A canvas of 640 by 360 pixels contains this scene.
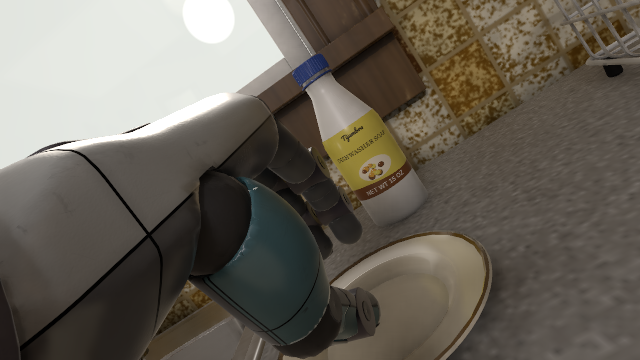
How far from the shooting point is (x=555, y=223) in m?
0.214

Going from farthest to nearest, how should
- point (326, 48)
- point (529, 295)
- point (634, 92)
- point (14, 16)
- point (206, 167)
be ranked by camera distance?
point (14, 16), point (326, 48), point (634, 92), point (529, 295), point (206, 167)

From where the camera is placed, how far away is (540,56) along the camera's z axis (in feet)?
1.572

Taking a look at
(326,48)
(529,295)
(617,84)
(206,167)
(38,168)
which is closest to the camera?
(38,168)

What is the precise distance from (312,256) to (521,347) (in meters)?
0.111

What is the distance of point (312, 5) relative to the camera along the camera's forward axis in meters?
0.461

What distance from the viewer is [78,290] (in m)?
0.061

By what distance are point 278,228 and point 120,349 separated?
47mm

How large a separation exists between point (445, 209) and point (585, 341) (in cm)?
19.2

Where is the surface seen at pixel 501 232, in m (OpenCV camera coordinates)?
(0.124, 0.036, 0.240)

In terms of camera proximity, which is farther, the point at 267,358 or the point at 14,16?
the point at 14,16

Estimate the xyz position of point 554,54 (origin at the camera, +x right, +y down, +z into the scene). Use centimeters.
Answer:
(32.0, -17.1, 47.8)

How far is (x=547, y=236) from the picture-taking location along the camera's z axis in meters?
0.208

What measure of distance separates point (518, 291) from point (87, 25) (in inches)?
37.83

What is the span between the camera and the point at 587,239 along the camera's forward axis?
0.187 meters

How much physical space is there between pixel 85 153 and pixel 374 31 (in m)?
0.431

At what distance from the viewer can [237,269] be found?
0.316 ft

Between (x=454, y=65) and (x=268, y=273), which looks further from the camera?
(x=454, y=65)

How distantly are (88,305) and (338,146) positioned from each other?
0.305 m

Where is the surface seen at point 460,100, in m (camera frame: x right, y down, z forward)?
(0.198, -0.112, 0.494)

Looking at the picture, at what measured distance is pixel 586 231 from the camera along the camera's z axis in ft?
0.631

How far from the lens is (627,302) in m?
0.143

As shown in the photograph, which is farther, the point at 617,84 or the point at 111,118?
the point at 111,118
